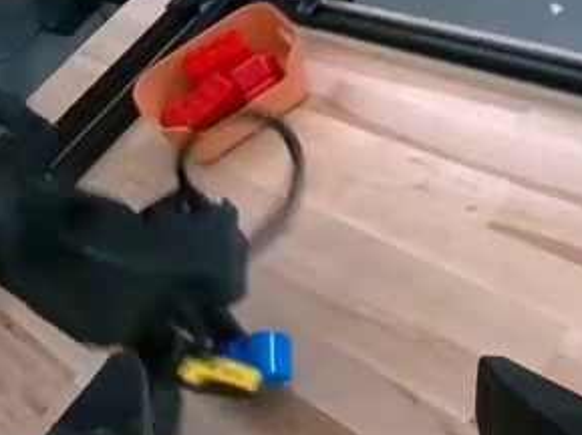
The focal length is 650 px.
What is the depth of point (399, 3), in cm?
208.7
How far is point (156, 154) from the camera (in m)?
0.65
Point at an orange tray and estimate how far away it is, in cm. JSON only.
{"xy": [260, 21], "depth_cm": 63.0}
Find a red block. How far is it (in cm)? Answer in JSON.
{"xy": [224, 51], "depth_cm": 61.5}
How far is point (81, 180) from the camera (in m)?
0.67
